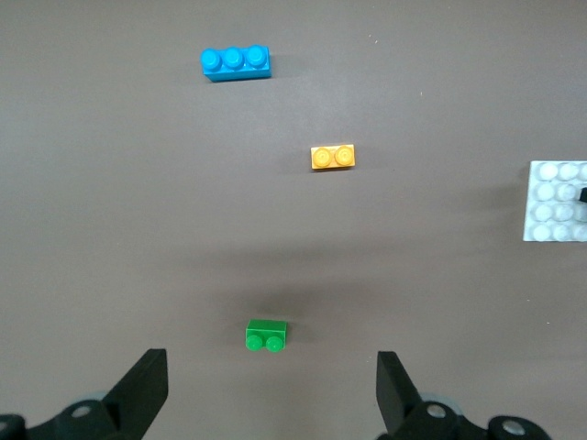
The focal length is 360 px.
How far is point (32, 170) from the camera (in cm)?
56.8
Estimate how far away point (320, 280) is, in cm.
58.7
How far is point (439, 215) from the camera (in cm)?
56.6
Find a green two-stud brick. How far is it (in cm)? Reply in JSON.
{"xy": [266, 335], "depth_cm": 57.0}
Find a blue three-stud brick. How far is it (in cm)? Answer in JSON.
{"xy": [237, 62], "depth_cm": 49.0}
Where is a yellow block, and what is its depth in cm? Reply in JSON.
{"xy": [333, 158], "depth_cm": 51.9}
